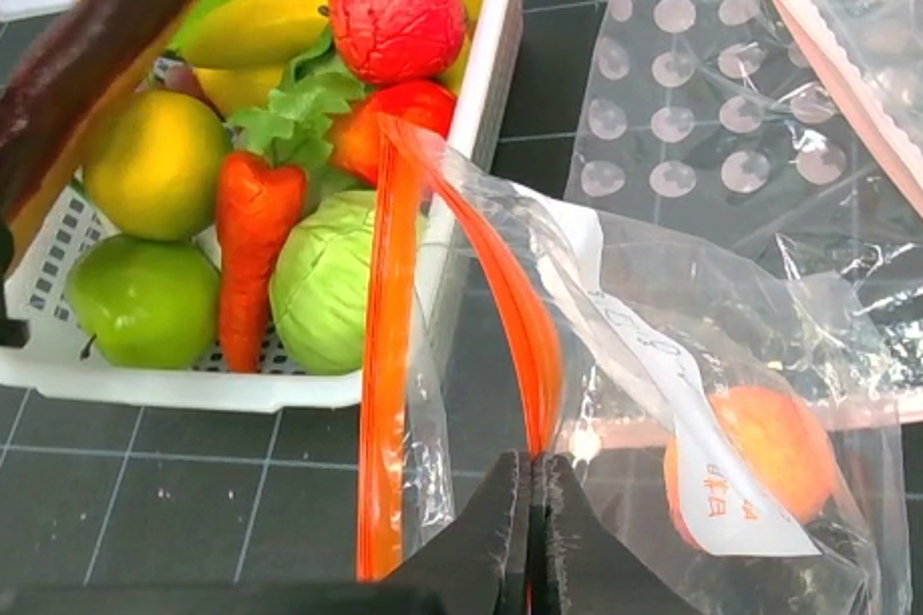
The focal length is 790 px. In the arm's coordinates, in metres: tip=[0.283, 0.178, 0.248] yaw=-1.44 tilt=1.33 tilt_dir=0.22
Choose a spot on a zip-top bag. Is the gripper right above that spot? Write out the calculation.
Zip-top bag: pixel (815, 336)
Going straight down, the gripper lands at: (531, 480)
Gap right in the image ≈ 0.065 m
Gap up in the image ≈ 0.129 m
Image right, in the arm's axes = (cos(yaw), sin(yaw)) = (cos(-1.44), sin(-1.44)) = (0.130, -0.991)
Image up, in the arm's axes = (-sin(yaw), cos(yaw)) = (0.991, 0.130)
Move = gap right · image right + gap up · image up = 0.065 · (0.130, -0.991) + 0.129 · (0.991, 0.130) = (0.136, -0.048) m
Goal = tip + move = (0.283, 0.178) + (0.136, -0.048) = (0.419, 0.130) m
Distance to move = √(0.136² + (-0.048)²) = 0.144 m
Lined up (within 0.02 m)? 0.144 ≥ 0.02, so no
